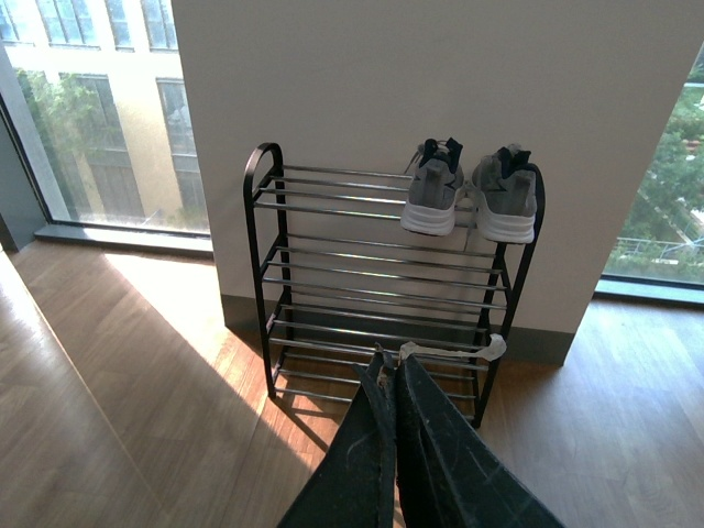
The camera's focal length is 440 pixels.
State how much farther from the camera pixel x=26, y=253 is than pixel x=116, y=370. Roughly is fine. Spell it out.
Four hundred fifty-five millimetres
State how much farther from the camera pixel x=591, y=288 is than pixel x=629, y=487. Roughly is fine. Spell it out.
One hundred forty-six millimetres
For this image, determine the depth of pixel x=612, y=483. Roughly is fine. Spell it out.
Eight hundred forty-three millimetres
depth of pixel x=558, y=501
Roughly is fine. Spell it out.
Eight hundred thirteen millimetres
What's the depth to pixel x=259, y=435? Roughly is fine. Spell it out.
Nine hundred twenty millimetres
